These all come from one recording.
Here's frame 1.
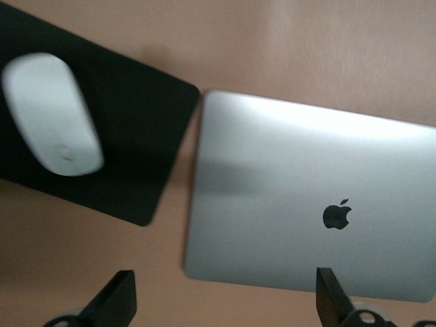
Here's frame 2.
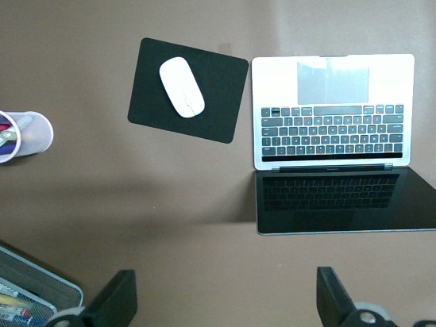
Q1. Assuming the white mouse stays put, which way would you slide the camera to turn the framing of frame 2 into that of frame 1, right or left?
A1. Right.

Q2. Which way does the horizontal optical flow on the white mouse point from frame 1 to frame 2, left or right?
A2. Right.

